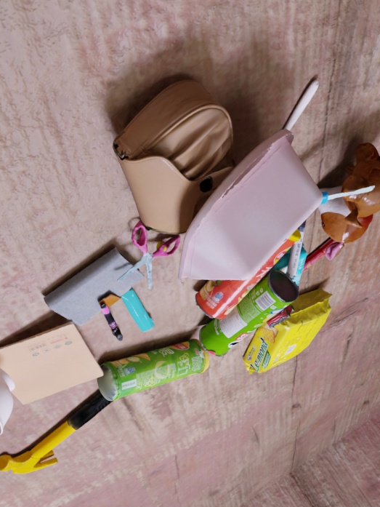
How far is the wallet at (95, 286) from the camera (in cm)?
100.1
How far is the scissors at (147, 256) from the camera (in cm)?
99.9
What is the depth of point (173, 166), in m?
0.790
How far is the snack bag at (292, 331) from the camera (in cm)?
154.4
